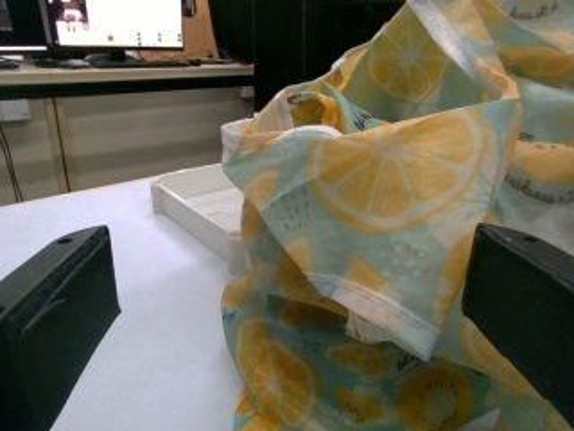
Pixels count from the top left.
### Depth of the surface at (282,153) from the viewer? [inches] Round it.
5 inches

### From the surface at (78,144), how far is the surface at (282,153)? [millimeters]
1329 millimeters

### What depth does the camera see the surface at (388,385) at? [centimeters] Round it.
18 centimeters

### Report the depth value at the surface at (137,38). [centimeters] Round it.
143 centimeters

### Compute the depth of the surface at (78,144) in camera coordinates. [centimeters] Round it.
124 centimeters

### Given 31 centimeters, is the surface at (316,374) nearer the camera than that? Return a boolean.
True

